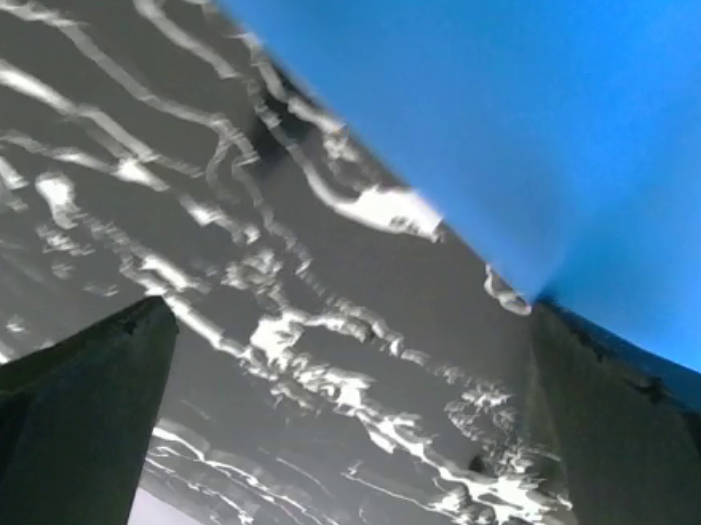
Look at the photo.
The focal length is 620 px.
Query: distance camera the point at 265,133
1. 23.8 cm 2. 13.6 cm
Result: 2
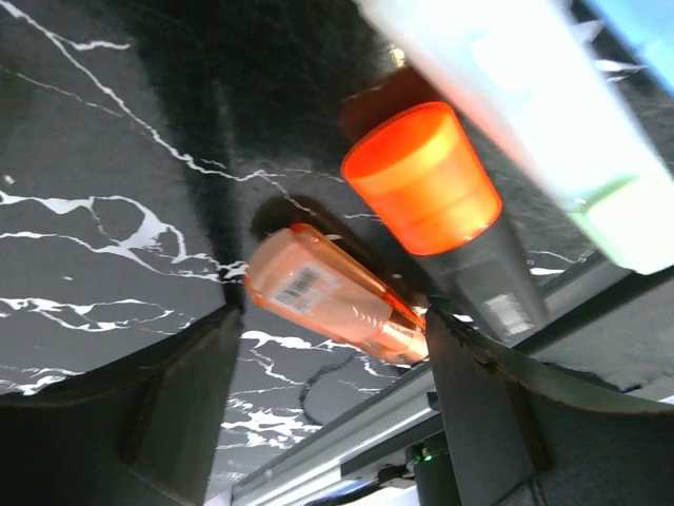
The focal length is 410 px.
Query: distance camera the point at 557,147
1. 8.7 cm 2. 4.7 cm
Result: 1
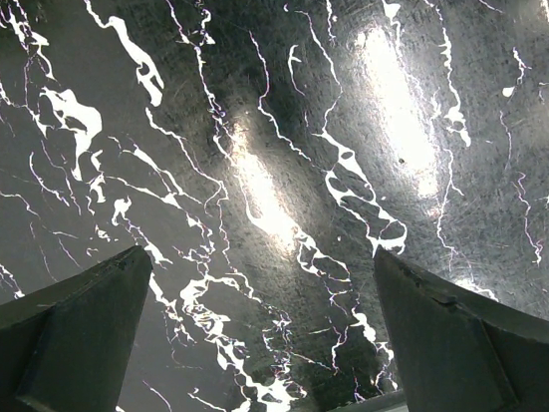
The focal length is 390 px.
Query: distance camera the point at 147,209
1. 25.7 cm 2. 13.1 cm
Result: 1
